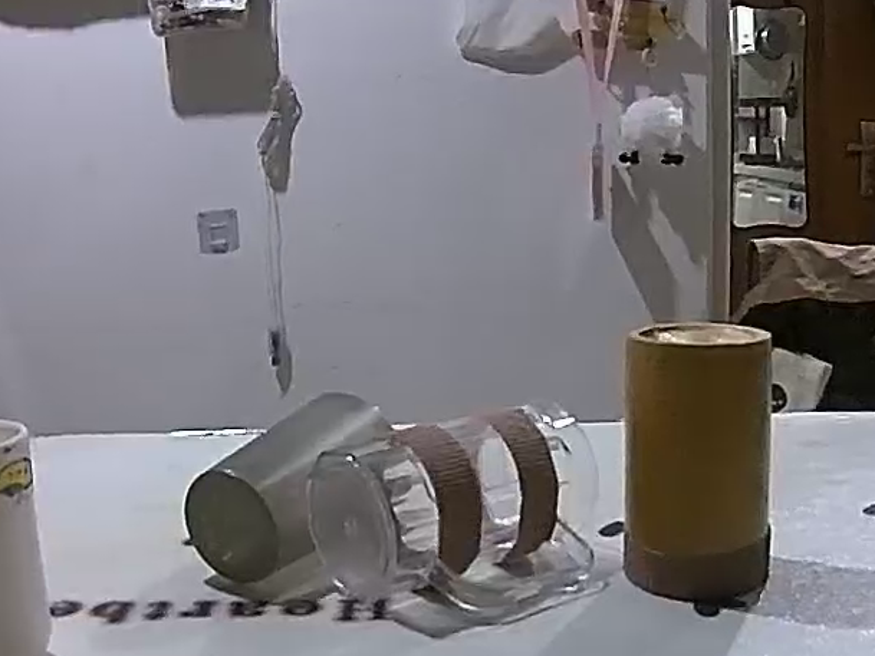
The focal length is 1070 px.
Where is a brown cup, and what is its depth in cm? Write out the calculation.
Pixel: (697, 385)
Opposite edges: (625, 461), (768, 463)
Apparent size = √((768 - 625)² + (463 - 461)²) = 143 px
Real size ≈ 6.7 cm
Depth = focal length × real size / apparent size = 1070 × 6.7 / 143 = 50.1 cm
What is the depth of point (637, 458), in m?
0.505
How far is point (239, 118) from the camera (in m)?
1.305
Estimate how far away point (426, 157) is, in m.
1.349
